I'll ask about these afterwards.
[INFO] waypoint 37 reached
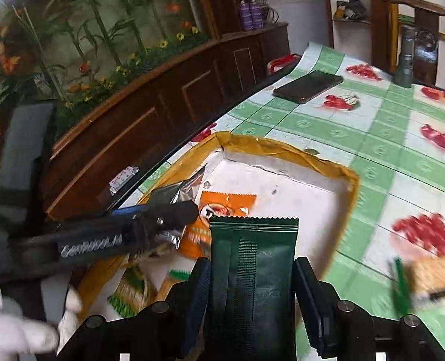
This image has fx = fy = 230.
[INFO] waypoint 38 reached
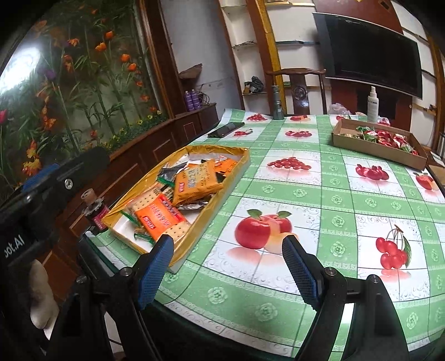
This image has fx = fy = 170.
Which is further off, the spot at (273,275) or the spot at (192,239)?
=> the spot at (192,239)
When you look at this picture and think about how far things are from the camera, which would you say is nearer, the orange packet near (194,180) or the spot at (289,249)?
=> the spot at (289,249)
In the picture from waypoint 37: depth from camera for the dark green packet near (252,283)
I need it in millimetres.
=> roughly 104 millimeters
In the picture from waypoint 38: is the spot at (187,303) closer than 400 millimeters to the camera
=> yes
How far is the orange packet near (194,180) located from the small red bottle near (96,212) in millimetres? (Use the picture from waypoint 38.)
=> roughly 228 millimeters
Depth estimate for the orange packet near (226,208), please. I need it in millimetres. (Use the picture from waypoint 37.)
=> roughly 239 millimeters
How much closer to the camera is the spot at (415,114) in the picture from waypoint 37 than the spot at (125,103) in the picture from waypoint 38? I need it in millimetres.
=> 731 millimeters
